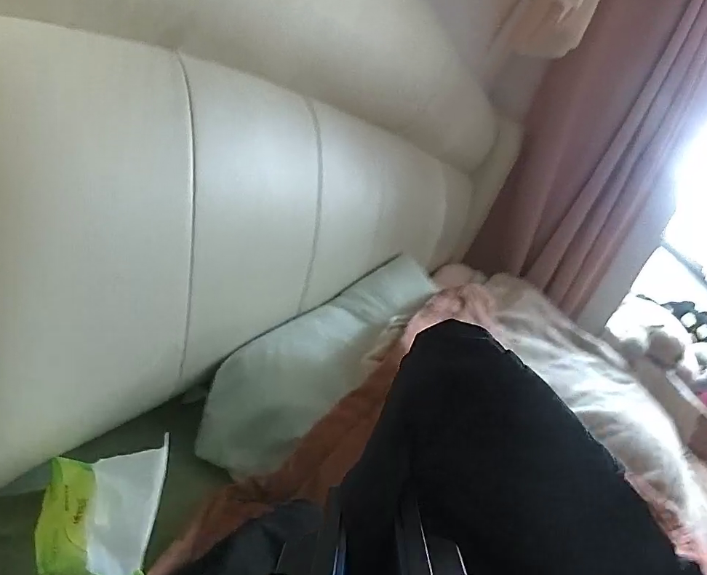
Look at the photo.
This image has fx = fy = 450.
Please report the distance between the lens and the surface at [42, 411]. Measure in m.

0.29 m

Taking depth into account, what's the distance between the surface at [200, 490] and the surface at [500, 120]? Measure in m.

1.44 m

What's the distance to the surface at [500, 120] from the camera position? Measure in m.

1.42 m

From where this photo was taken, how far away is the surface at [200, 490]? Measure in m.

0.41 m

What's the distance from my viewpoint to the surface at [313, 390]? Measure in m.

0.48 m

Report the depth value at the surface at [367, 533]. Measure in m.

0.10 m

